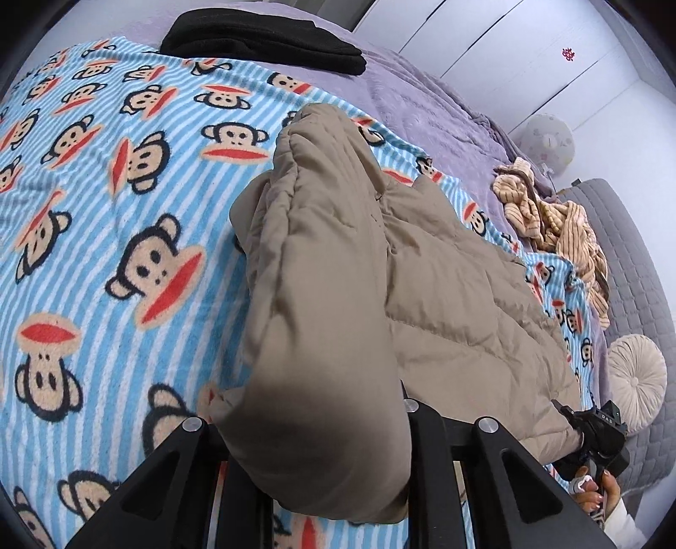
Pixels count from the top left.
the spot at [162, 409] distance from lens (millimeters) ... 126
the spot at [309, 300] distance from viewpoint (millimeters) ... 66
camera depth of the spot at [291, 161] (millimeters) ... 103
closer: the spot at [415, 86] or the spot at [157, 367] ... spot at [157, 367]
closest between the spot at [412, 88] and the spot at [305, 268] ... spot at [305, 268]
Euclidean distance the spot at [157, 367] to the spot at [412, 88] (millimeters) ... 985
